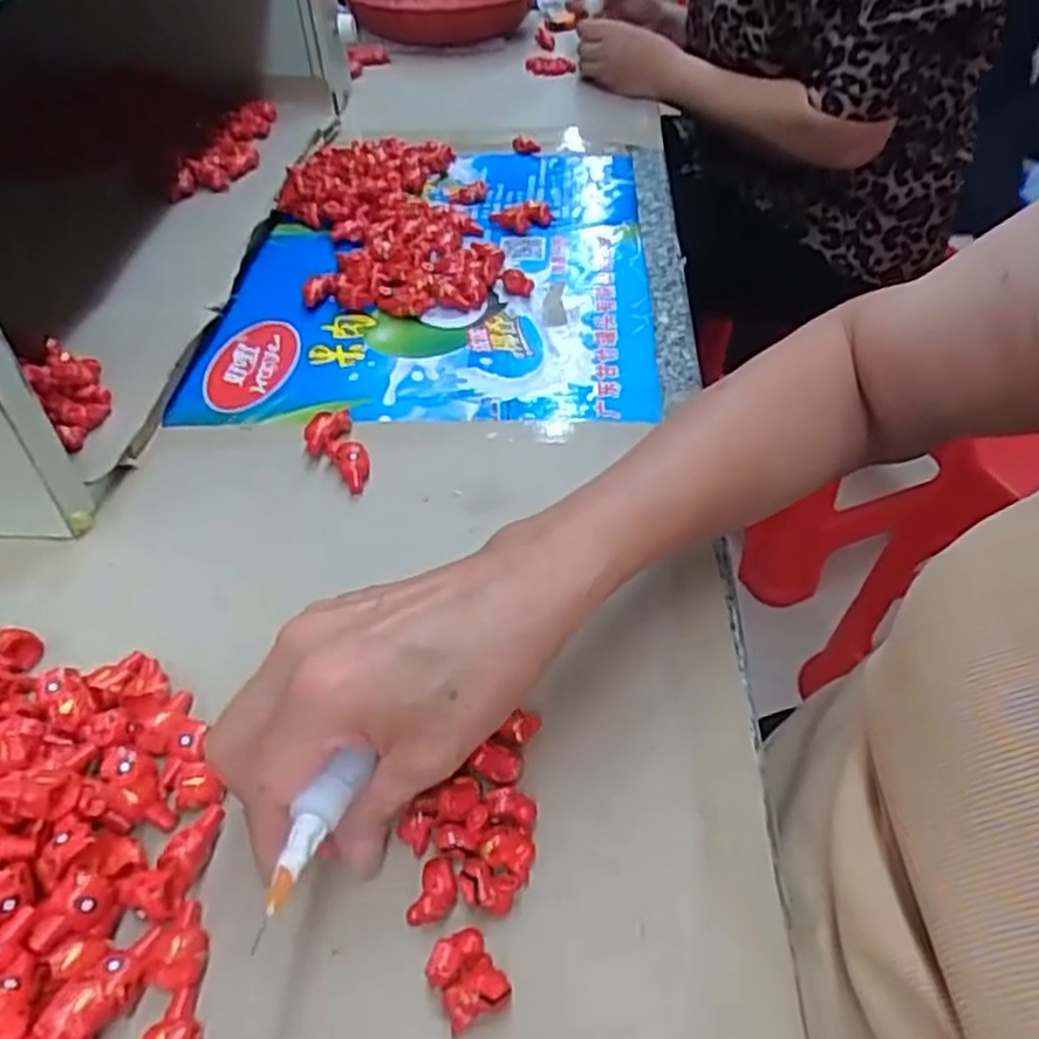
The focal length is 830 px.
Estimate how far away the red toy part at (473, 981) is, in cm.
26.7
